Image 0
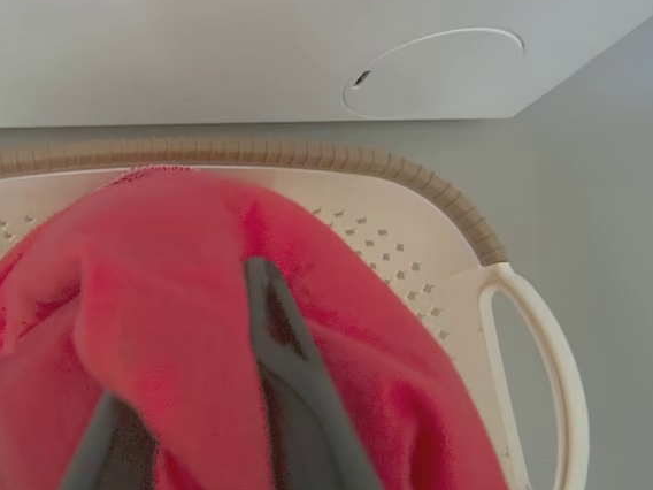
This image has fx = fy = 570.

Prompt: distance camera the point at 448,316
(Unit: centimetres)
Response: 26.7 centimeters

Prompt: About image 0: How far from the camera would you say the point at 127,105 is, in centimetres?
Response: 31.1 centimeters

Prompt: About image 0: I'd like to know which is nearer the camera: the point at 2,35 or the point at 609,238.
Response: The point at 2,35

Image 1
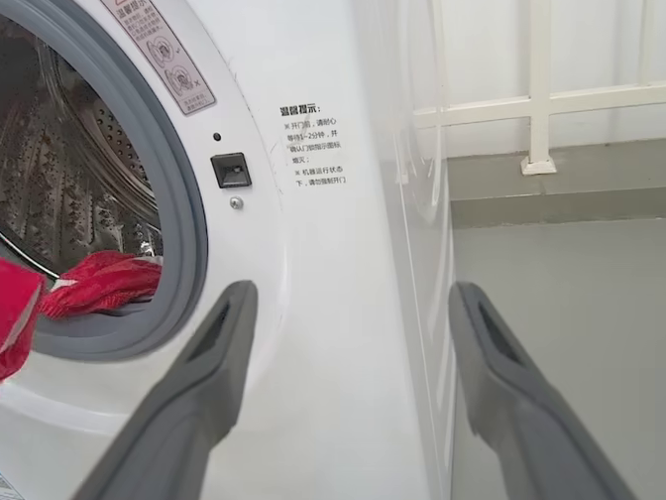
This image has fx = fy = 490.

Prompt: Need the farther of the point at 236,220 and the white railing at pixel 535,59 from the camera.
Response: The white railing at pixel 535,59

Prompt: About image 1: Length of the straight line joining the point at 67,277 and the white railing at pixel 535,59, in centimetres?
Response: 89.0 centimeters

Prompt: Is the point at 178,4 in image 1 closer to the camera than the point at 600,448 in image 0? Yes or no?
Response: Yes

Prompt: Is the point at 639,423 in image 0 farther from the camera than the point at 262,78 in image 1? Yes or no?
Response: Yes

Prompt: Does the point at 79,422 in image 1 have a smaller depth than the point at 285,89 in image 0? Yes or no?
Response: No

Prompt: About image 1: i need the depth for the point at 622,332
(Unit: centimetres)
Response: 69.4 centimeters

